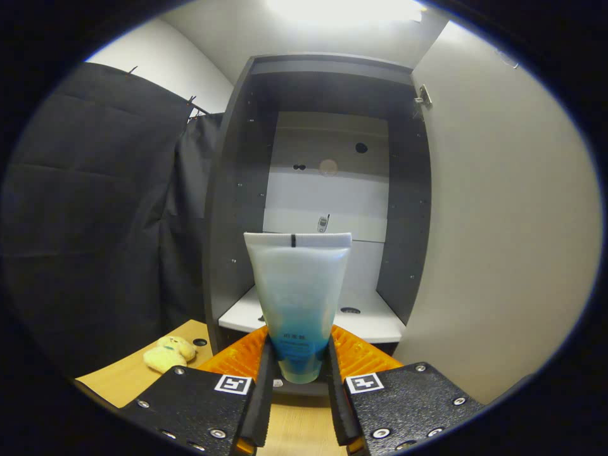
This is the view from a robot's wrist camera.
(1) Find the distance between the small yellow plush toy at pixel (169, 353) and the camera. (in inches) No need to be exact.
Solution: 15 inches
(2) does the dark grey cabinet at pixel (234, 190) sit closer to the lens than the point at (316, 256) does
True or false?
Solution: false
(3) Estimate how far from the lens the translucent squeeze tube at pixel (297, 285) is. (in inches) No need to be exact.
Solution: 4 inches
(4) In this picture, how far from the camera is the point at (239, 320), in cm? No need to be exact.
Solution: 32 centimeters
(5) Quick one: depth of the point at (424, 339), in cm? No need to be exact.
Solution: 23 centimeters
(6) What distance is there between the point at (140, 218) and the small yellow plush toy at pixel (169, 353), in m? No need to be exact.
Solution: 0.71 meters
